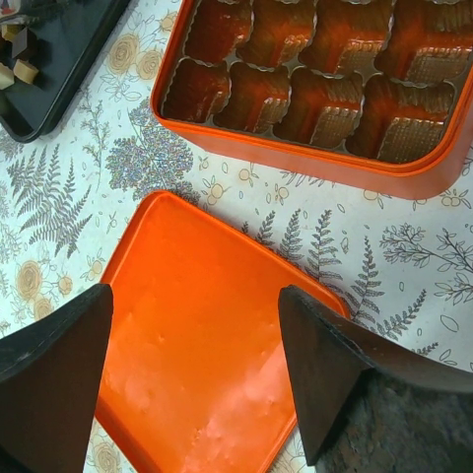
[INFO] camera-to-orange lid at (208, 345) distance: 297 millimetres
